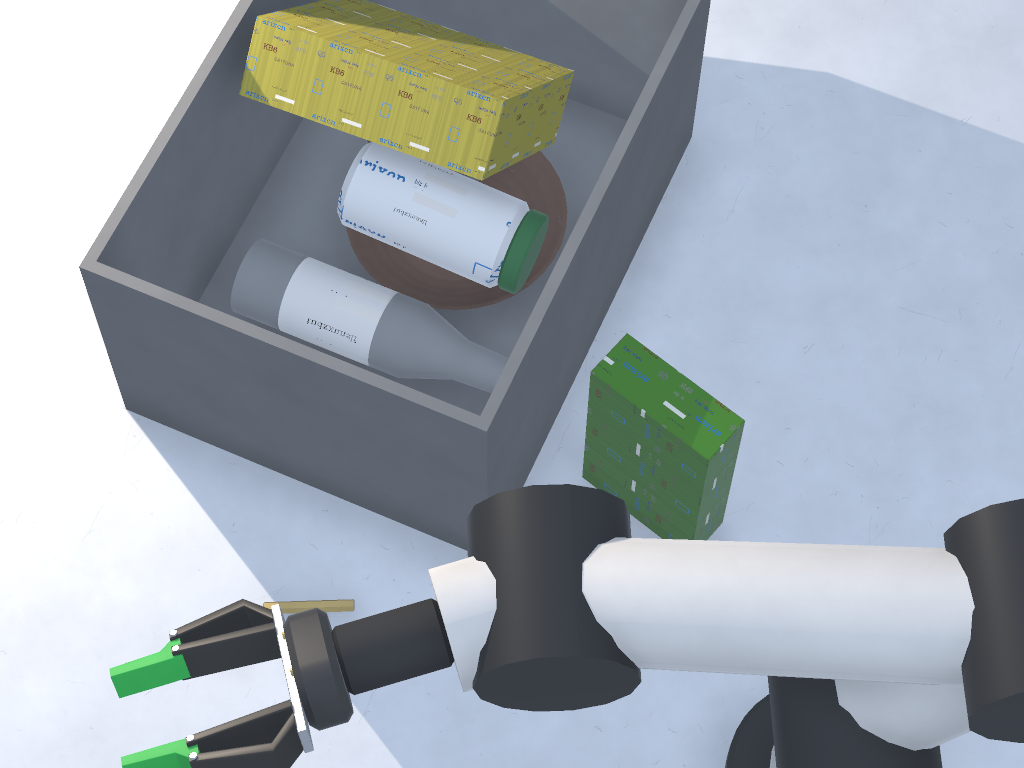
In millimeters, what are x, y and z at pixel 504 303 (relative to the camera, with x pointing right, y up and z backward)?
(-6, 62, -1792)

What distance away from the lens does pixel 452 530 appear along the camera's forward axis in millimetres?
1681

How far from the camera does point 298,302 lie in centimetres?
172.9

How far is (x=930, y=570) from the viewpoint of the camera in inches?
52.76

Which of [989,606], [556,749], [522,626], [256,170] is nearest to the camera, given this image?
[989,606]

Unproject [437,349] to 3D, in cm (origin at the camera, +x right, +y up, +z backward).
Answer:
(-5.5, 2.6, -171.8)

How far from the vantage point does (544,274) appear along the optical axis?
5.918 feet

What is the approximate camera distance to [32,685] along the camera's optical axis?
165.6cm

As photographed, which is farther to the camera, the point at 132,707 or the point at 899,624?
the point at 132,707

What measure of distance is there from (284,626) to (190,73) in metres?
0.605

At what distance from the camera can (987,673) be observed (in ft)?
4.259

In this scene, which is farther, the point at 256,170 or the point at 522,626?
the point at 256,170

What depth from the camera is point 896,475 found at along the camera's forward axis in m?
1.732

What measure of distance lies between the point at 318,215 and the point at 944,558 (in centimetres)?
66.9

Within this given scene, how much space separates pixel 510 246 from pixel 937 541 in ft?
1.254

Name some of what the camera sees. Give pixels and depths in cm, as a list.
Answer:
- box (406,84): 160.7 cm

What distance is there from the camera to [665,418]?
1.557 m

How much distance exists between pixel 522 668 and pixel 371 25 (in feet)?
1.759
